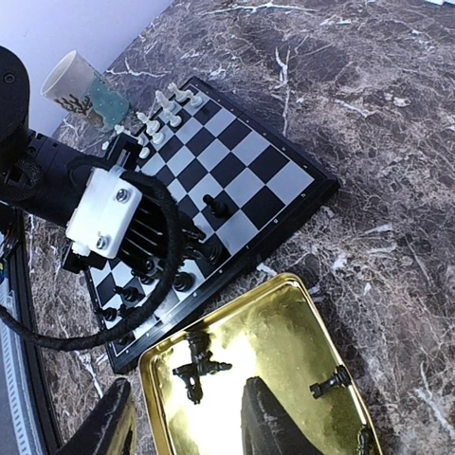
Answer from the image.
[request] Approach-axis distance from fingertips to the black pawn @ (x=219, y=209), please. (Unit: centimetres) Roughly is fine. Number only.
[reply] 21
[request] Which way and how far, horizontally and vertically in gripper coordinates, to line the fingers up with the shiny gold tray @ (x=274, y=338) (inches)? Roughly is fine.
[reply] 3 right, 4 down
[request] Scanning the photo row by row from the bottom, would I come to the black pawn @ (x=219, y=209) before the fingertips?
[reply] no
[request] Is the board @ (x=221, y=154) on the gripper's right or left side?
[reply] right
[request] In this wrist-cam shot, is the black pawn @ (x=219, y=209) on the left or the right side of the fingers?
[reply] right
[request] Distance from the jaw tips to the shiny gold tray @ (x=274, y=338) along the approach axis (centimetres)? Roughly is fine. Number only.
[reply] 12
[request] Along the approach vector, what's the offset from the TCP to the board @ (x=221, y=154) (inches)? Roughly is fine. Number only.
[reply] 11
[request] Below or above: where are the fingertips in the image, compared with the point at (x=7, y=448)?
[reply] above
